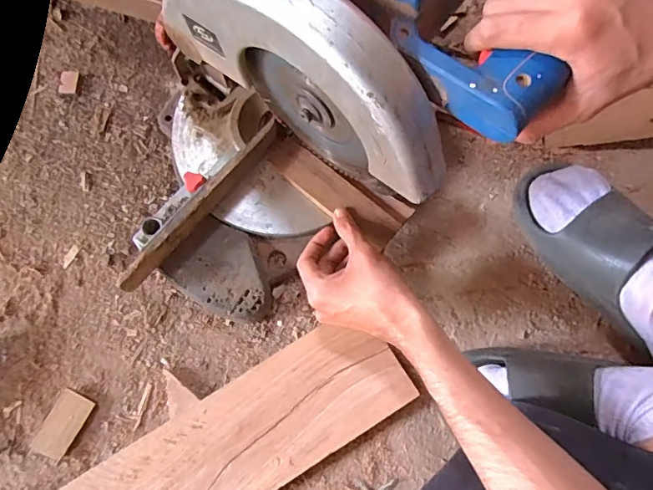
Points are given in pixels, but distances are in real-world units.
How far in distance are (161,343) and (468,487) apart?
1.054 ft

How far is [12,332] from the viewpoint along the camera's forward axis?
1.596 ft

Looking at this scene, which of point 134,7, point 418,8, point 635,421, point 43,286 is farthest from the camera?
point 134,7

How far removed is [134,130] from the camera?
1.758ft

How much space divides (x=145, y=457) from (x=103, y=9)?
509 millimetres

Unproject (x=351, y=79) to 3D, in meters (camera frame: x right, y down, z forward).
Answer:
(0.015, -0.099, 0.281)

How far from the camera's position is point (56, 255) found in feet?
1.66

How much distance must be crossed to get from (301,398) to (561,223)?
314mm

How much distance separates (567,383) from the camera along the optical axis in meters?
0.42

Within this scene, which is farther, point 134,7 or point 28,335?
point 134,7

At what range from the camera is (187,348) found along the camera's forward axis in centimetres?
48.9

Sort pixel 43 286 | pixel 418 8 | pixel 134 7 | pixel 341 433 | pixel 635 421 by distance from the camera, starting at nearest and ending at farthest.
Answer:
pixel 418 8 → pixel 635 421 → pixel 341 433 → pixel 43 286 → pixel 134 7

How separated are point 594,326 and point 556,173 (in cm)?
16.7

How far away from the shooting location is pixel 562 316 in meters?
0.50

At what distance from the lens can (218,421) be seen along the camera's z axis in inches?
18.14

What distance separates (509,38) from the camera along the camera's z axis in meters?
0.28

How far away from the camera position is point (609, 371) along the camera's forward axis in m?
0.41

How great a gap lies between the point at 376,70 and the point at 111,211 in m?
0.36

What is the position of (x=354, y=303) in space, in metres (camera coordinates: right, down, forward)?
(0.024, 0.051, 0.406)

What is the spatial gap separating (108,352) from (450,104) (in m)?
0.41

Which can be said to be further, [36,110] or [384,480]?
[36,110]

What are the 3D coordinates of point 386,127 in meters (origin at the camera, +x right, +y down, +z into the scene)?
(0.038, -0.075, 0.298)

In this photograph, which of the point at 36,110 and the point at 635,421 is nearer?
the point at 635,421
